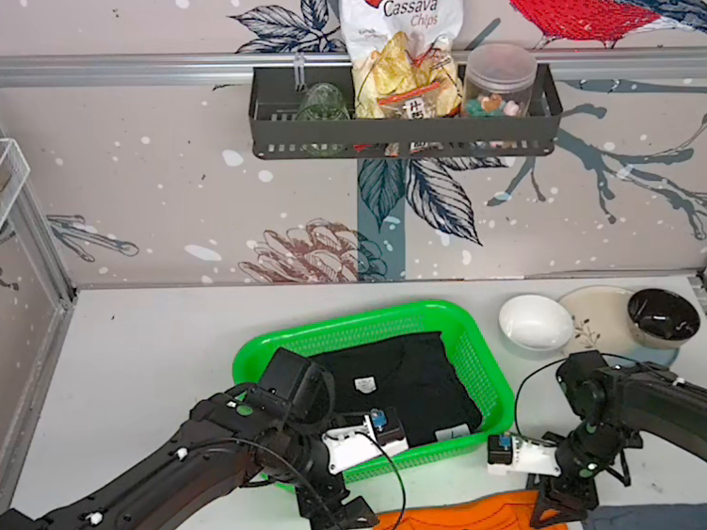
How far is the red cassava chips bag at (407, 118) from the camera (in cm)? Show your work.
Actual span ~ 14.5 cm
Edge pixels: (354, 119), (460, 118)
Apparent span = sqrt((460 - 354)**2 + (119 - 118)**2) = 106 px
Focal length ~ 680 px
Depth = focal length * actual span / apparent span = 680 * 14.5 / 106 = 93.0 cm
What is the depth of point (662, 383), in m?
0.707
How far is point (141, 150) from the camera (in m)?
1.078
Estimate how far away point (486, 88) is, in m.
0.834
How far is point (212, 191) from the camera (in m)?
1.149
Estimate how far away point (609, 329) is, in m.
1.154
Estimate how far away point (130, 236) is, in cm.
120.5
